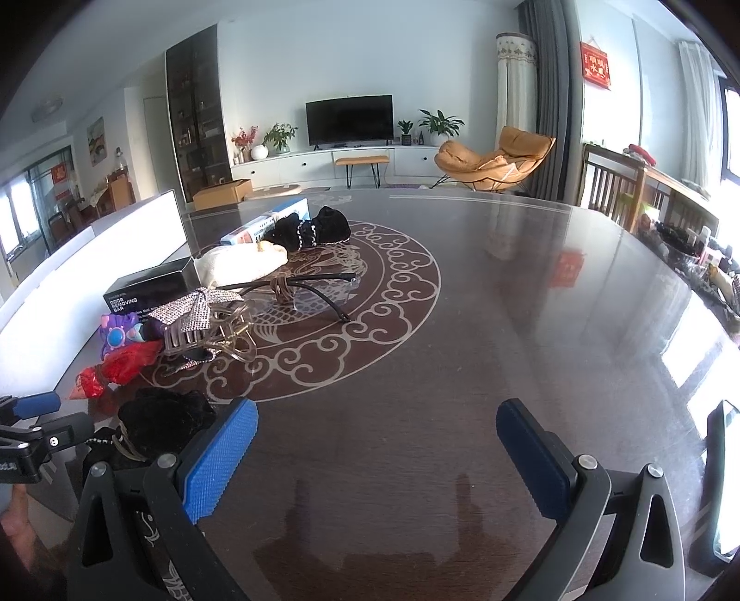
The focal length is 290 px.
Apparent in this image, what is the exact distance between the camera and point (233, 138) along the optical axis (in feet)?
8.559

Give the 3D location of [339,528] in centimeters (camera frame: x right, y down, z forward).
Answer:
(-1.7, 10.4, 11.0)

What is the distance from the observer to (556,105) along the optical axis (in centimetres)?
161.8

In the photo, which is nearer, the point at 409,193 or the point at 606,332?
the point at 606,332

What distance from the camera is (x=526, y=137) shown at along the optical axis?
69.60 inches

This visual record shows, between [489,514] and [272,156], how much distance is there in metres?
3.394

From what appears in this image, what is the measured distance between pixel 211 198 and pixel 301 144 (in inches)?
45.71

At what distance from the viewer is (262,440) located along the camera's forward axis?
0.493 feet

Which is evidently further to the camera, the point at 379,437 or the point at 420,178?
the point at 420,178

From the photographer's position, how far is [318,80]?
88.21 inches

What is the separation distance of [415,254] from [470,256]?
0.218ft

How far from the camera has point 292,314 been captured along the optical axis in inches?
9.66

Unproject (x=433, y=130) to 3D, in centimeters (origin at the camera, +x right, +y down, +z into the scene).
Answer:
(61.1, -194.9, 246.3)

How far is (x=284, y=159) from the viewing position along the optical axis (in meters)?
2.616

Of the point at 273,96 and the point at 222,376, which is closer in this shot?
the point at 222,376

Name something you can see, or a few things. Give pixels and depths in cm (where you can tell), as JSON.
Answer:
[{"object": "phone", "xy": [724, 481]}, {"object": "rhinestone hair clip", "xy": [208, 319], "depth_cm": 16.8}, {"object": "cream pouch", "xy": [241, 264], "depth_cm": 26.0}, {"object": "black pouch", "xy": [315, 227], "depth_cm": 32.9}, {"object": "blue-white box", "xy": [264, 224], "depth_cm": 32.3}]

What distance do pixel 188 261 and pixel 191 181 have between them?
3.878 m

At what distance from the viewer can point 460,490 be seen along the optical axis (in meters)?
0.123
